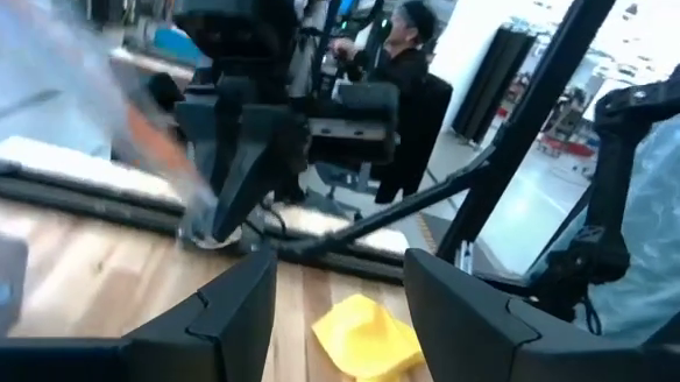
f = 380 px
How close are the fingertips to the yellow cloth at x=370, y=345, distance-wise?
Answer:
39 cm
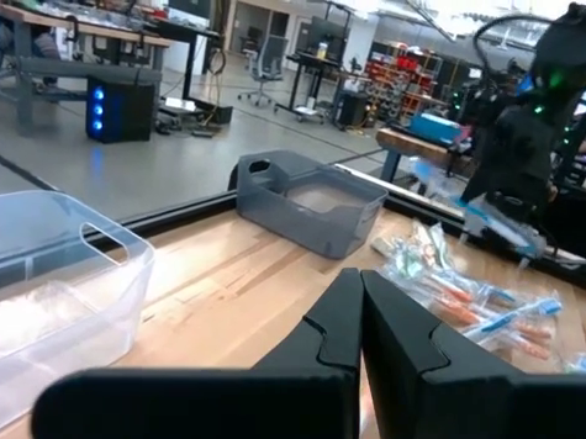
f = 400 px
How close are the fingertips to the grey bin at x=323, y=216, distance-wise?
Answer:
41 cm
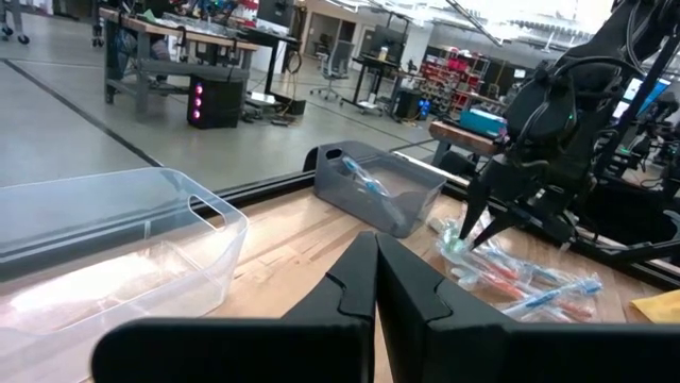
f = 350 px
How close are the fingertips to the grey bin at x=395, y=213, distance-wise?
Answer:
41 cm
